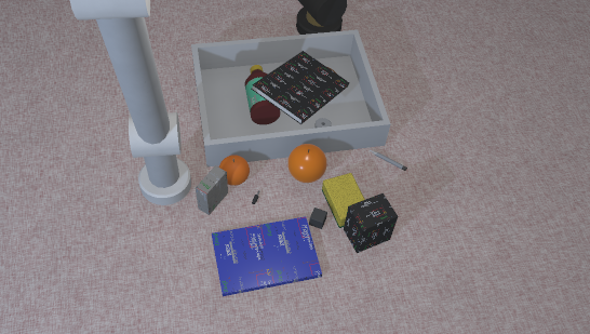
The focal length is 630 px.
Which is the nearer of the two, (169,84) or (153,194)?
(153,194)

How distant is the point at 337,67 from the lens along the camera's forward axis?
5.084ft

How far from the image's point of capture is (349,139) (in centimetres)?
137.5

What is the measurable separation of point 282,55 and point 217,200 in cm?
43.6

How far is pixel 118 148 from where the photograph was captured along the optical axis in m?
1.38

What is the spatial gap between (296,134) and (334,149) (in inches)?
4.39

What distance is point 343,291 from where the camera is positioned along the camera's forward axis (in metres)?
1.20

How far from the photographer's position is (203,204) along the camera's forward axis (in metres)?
1.27

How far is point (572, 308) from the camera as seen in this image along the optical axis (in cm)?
120.3

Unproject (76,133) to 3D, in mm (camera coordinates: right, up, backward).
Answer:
(-482, 73, -1395)

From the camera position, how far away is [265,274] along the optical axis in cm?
120.3

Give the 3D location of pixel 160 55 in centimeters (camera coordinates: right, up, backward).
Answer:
(-32.9, 27.2, -154.8)

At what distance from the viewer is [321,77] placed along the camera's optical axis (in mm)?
1454

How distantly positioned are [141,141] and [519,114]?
0.89m

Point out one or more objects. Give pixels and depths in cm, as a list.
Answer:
- book (300,87): 140.8 cm
- box (212,190): 124.1 cm

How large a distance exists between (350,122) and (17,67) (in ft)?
2.61
